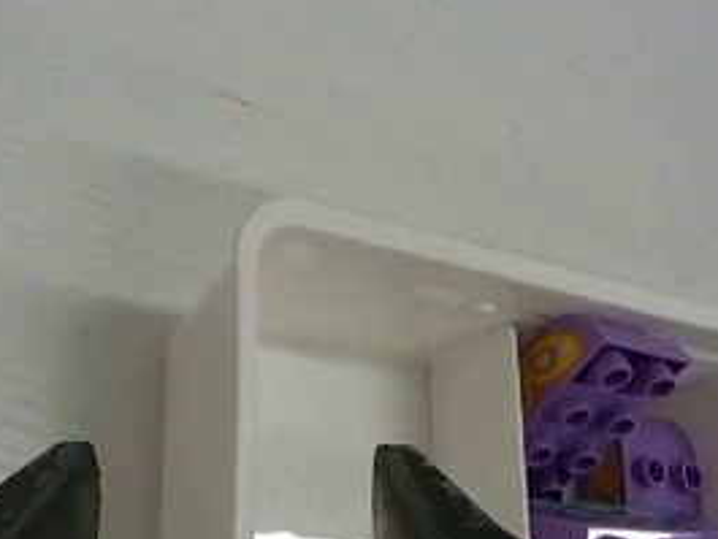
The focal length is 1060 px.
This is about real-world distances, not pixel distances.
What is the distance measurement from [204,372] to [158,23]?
0.12 meters

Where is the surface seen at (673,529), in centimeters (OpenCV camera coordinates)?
(7.9, 6.6, 26.9)

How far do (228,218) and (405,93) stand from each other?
0.278ft

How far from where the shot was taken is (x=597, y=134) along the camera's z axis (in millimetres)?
394

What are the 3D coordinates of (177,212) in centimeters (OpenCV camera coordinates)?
(-4.9, -1.5, 28.5)

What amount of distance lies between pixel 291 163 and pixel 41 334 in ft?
0.31

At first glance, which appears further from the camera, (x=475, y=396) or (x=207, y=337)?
(x=475, y=396)

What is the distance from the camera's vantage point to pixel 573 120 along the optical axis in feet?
1.27

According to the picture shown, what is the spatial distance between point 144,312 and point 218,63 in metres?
0.08

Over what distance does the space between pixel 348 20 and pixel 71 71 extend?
0.327 feet

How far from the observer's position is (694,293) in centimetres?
39.4

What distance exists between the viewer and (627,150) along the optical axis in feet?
1.31

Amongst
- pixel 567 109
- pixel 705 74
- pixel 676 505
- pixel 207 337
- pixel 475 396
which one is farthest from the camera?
pixel 705 74

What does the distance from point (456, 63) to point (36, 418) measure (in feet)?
0.63

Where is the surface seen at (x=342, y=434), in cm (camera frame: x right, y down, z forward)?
(-0.5, 4.5, 28.6)

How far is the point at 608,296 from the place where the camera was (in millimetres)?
276

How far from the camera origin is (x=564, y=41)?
0.40 metres

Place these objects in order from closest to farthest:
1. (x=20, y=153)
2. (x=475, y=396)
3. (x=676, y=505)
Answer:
1. (x=20, y=153)
2. (x=475, y=396)
3. (x=676, y=505)

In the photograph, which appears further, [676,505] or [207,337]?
[676,505]

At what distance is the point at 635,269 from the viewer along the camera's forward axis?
38.0 cm

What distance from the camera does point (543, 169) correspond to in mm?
371

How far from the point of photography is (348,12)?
345mm
